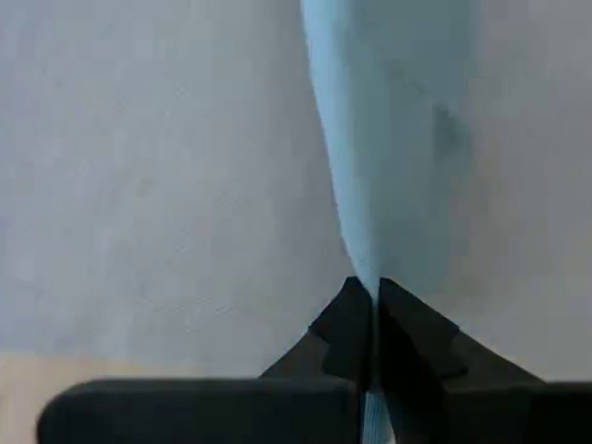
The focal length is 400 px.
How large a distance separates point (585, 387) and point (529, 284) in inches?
6.99

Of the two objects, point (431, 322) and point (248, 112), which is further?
point (248, 112)

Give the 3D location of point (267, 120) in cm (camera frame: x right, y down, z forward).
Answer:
(-1.3, -4.8, 19.3)

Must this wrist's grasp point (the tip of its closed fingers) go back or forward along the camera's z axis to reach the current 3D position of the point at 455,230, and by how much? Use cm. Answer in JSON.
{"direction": "forward", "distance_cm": 7.9}

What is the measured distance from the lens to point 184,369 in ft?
0.60

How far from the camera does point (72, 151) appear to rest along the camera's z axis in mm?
192

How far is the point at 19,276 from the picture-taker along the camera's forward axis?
0.19m

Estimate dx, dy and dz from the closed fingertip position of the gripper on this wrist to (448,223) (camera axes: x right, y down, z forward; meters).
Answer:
(0.053, -0.019, 0.079)

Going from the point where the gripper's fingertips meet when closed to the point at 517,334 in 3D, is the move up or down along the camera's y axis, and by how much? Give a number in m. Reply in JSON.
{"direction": "down", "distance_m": 0.035}

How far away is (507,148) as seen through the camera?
0.19 meters

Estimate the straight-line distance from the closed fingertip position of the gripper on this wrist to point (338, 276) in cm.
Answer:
7.9

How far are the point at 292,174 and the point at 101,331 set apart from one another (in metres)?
0.11

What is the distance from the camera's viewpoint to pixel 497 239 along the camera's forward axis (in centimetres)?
18.7

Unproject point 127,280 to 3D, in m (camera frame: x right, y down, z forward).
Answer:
(-0.075, 0.026, 0.187)

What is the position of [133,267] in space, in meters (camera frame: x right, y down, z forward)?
(-0.073, 0.020, 0.187)

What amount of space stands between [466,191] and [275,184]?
0.09 m

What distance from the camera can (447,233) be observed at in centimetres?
18.6

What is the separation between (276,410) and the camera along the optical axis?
35mm

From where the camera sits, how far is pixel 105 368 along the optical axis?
0.18m

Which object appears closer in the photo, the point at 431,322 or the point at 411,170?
the point at 431,322

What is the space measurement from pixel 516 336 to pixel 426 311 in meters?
0.14

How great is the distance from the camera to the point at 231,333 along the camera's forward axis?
18.5 cm

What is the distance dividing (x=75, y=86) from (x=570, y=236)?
0.25 meters

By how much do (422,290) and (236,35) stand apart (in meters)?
0.15

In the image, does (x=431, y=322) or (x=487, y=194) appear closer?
(x=431, y=322)
